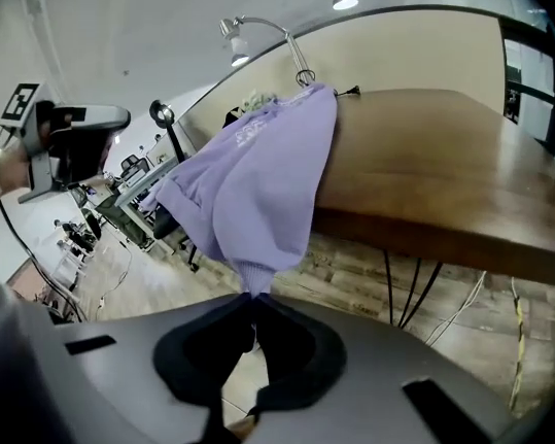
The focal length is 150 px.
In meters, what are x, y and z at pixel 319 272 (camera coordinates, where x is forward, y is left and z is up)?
(0.840, -0.237, -0.279)

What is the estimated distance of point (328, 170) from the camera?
5.22 inches

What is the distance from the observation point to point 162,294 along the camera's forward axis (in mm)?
1093

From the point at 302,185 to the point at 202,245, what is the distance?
13.2 cm

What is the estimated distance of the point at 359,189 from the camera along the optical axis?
104 millimetres

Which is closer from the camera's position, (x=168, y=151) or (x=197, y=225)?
(x=197, y=225)

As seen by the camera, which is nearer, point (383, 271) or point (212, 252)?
point (212, 252)

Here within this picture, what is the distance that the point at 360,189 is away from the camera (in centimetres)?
10.4

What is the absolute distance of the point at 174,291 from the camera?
43.04 inches

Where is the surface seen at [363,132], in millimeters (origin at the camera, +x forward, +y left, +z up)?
(167, -110, 109)

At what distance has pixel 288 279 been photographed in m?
0.874

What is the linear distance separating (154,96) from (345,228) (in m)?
5.224

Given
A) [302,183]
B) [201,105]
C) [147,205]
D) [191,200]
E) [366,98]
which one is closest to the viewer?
[302,183]

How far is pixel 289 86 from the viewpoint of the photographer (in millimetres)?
510

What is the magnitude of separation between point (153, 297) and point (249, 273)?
5.294ft

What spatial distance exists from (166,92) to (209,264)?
480.5cm

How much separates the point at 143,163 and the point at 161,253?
1.653m

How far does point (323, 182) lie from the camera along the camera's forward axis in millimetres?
123

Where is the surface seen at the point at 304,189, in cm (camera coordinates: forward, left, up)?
(12.7, -2.2, 2.7)

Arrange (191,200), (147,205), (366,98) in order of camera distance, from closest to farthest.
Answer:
(191,200), (147,205), (366,98)

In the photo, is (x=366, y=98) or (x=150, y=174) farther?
(x=150, y=174)

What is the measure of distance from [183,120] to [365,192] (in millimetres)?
1404

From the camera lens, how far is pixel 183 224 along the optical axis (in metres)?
0.190
